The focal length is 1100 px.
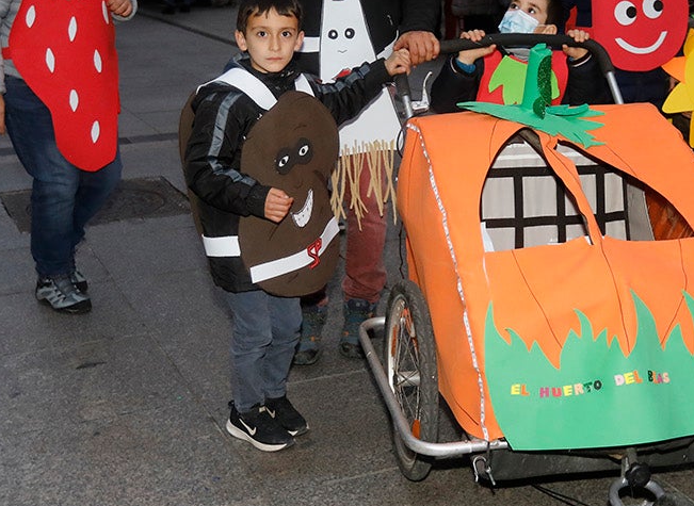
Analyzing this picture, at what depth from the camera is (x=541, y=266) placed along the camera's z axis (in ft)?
9.18

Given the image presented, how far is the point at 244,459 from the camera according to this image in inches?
143

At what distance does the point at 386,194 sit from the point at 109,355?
129 cm

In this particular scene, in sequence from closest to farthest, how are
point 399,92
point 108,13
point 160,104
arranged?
point 399,92 → point 108,13 → point 160,104

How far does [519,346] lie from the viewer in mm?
2711

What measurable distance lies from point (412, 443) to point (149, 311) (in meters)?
2.45

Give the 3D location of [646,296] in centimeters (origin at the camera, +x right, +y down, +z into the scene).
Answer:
(75, 11, 272)

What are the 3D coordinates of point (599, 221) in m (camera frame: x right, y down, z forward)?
(0.82, -0.10, 3.51)

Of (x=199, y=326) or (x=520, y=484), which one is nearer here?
(x=520, y=484)

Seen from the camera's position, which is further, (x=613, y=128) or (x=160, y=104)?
(x=160, y=104)

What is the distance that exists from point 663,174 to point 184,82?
8.84 metres

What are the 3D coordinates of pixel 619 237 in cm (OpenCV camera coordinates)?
(89, -5, 354)

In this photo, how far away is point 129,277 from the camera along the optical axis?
17.9 feet

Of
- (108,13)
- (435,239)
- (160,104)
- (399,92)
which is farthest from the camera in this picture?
(160,104)

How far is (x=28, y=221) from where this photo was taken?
21.1 feet

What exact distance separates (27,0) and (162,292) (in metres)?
1.50

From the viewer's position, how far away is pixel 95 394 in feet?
13.6

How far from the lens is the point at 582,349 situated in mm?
2688

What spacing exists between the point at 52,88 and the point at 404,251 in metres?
1.85

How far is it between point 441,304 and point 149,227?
3.61 meters

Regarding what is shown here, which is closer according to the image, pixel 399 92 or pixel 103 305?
pixel 399 92

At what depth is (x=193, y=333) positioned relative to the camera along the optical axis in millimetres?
4713

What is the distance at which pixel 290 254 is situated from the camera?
11.1 feet
